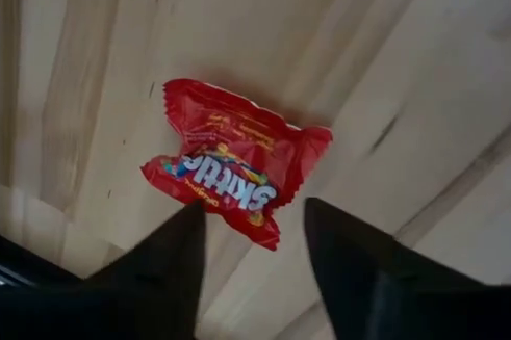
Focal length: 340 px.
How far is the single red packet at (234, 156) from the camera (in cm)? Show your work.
Real span ≈ 6.8 cm
Opposite edges: (168, 122), (298, 189)
Span in the image = √((298 - 168)² + (189 - 122)²) = 146 px
Depth = focal length × real span / span in the image = 340 × 6.8 / 146 = 15.8 cm
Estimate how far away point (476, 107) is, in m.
0.133
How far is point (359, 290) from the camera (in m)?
0.070
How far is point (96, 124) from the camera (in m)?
0.190
